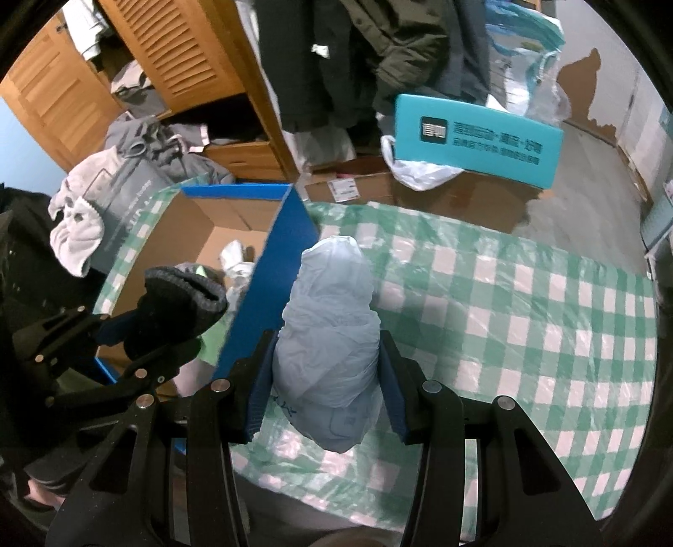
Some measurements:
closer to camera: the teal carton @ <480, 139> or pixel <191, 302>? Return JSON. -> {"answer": "pixel <191, 302>"}
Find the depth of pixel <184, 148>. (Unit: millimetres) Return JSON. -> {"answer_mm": 872}
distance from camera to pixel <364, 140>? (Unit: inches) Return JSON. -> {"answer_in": 31.4}
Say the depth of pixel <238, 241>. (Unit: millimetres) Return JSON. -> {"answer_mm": 358}
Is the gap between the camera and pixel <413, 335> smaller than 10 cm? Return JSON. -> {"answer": false}
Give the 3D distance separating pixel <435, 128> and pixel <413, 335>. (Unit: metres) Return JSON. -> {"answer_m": 0.365}
